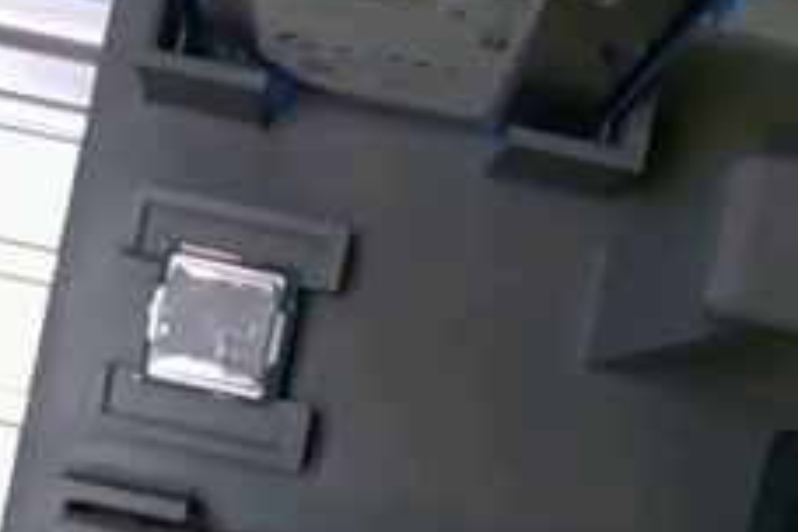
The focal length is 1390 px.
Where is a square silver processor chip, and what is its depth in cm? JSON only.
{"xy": [215, 334], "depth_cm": 35.5}
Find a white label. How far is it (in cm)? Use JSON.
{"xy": [386, 12], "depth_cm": 29.2}
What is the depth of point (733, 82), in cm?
36.9
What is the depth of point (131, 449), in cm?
36.3
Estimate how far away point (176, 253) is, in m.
0.356
